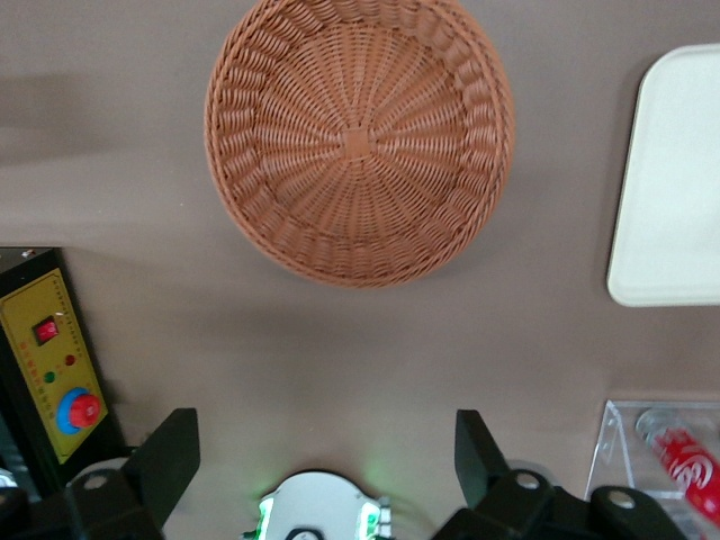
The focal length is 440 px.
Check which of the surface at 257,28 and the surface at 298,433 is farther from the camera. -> the surface at 298,433
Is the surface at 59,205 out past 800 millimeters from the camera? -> no
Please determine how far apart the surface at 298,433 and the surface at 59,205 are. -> approximately 432 millimeters
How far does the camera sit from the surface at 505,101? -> approximately 381 millimeters
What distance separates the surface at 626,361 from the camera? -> approximately 543 millimeters
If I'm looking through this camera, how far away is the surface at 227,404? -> approximately 626 millimeters
